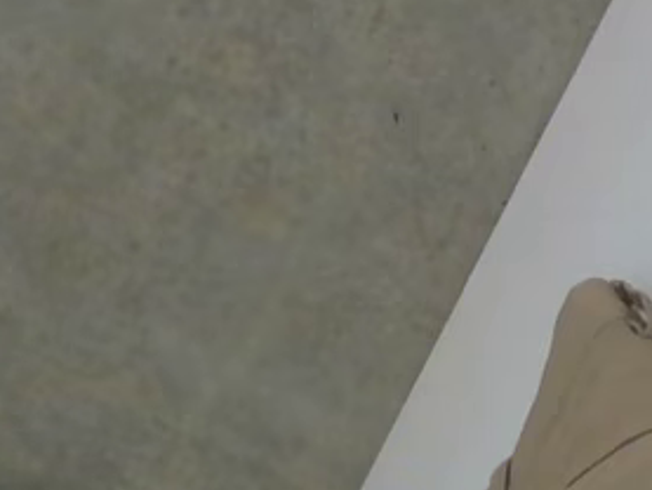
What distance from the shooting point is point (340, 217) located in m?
0.657

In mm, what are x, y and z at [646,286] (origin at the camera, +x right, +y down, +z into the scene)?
(137, 18, 385)

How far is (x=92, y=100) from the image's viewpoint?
0.634m

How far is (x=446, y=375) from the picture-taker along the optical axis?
61.9cm

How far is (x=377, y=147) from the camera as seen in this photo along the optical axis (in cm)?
64.8

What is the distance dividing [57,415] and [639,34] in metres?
0.465

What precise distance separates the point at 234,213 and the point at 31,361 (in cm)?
16.8

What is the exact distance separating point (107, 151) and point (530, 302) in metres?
0.303

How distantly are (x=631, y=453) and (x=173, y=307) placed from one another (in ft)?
1.389

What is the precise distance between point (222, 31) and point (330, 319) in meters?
0.214

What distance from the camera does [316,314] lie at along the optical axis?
0.671 meters

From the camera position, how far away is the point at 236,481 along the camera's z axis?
0.693 metres

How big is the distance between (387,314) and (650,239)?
295mm

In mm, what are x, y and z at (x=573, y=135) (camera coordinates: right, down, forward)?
(159, -70, 576)

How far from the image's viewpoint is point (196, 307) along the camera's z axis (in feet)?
2.183

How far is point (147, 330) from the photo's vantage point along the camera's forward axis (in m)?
0.668

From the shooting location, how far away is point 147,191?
64.8 cm

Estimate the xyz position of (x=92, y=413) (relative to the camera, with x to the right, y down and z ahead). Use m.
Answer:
(-0.156, 0.114, 0.678)
